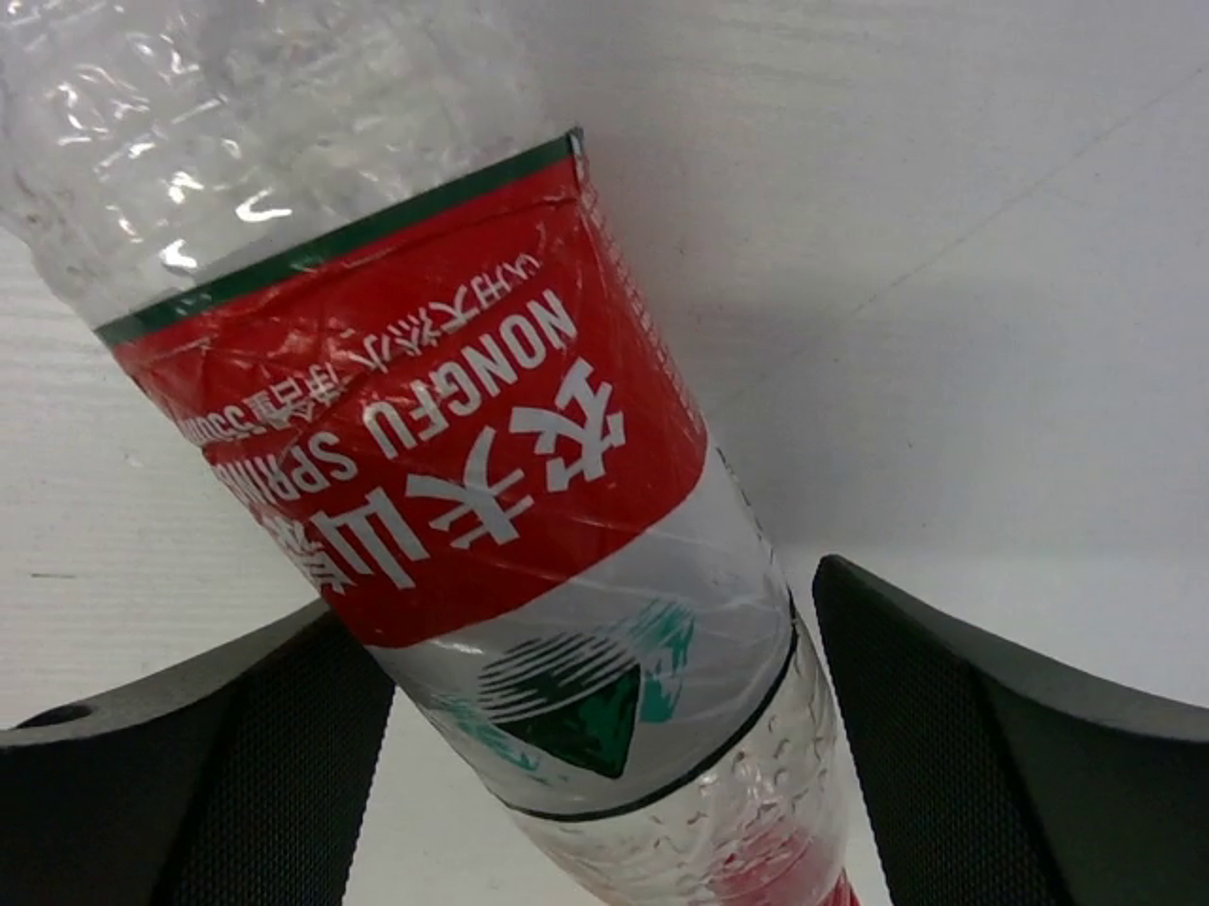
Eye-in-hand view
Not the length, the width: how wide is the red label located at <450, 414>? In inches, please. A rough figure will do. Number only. 2
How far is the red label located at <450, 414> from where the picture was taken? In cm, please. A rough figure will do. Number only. 7
